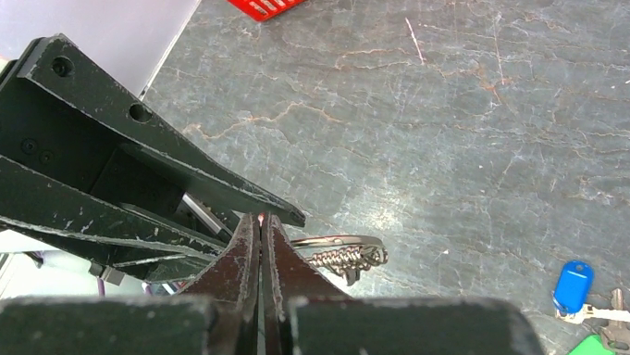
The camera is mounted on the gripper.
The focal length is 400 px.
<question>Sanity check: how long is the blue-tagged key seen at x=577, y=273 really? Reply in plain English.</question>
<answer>Around 5.0 centimeters long.</answer>
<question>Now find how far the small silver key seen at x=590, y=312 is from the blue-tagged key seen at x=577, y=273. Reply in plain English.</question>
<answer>3.4 centimeters</answer>
